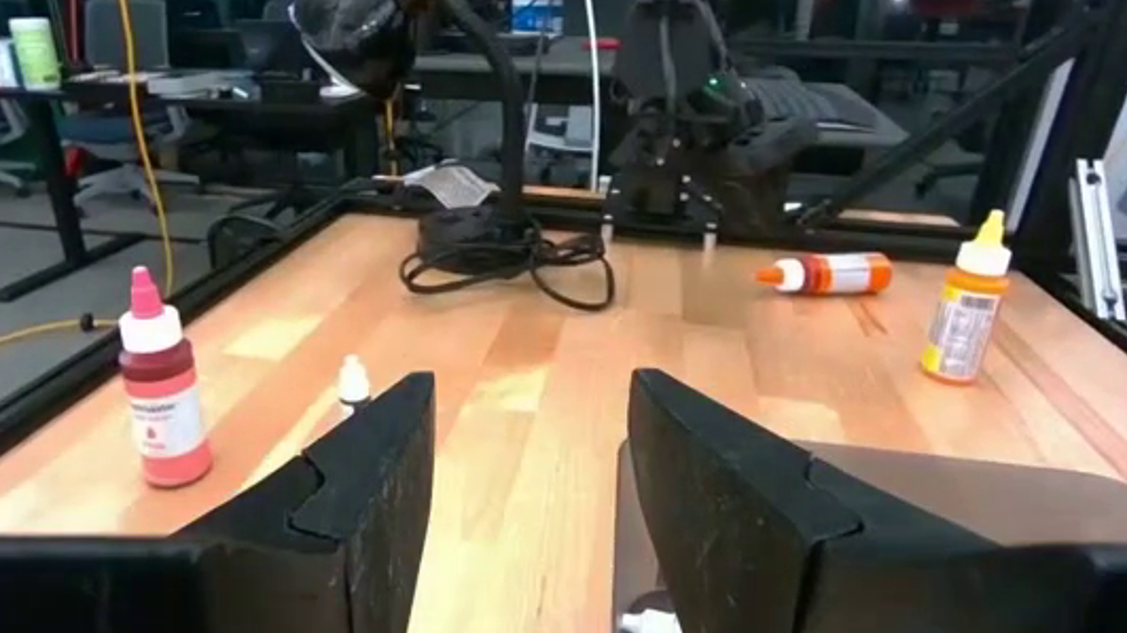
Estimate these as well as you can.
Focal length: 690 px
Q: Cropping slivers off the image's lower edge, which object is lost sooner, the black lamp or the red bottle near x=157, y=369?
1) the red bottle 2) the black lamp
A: 1
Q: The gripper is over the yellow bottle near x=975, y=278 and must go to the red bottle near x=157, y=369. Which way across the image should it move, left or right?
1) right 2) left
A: 2
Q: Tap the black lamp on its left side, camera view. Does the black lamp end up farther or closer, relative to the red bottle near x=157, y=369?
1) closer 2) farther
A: 2
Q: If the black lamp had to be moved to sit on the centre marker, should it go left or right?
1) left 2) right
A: 2
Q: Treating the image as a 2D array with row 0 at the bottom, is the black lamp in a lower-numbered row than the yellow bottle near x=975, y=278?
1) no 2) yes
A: 1
